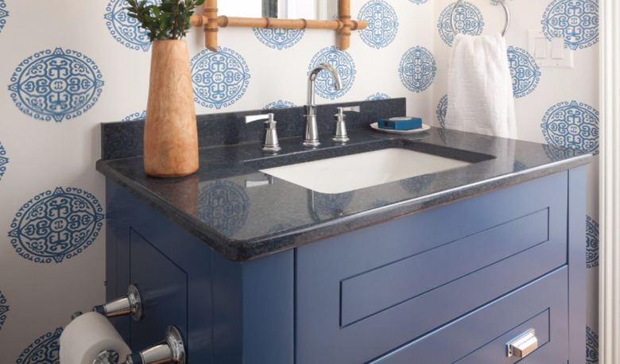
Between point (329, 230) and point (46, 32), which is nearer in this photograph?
point (329, 230)

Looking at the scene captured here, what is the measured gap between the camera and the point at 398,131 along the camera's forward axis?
5.35 ft

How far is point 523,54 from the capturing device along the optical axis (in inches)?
67.6

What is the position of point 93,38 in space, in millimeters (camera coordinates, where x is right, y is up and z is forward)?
(-476, 315, 1224)

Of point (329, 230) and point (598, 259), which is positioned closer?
point (329, 230)

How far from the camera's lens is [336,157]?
144cm

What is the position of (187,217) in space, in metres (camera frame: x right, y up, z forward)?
(-0.19, -0.06, 0.88)

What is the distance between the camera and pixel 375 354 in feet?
3.18

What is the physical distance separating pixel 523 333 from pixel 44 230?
3.62 ft

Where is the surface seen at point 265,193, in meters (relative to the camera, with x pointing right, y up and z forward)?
(-0.08, -0.02, 1.02)

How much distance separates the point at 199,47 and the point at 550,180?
0.89m

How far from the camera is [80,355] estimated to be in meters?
1.00

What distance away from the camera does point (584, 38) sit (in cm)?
158

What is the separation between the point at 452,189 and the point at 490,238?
198 mm

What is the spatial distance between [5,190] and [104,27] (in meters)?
0.41

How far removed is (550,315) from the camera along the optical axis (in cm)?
136

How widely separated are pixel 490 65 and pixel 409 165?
429mm

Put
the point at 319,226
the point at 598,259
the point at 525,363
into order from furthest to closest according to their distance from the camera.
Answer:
1. the point at 598,259
2. the point at 525,363
3. the point at 319,226

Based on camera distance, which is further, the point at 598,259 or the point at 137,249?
the point at 598,259

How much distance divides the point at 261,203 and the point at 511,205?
57 cm

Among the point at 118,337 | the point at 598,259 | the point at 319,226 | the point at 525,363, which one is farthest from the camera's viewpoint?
the point at 598,259

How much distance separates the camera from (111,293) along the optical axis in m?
1.30

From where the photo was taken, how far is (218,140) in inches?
56.0
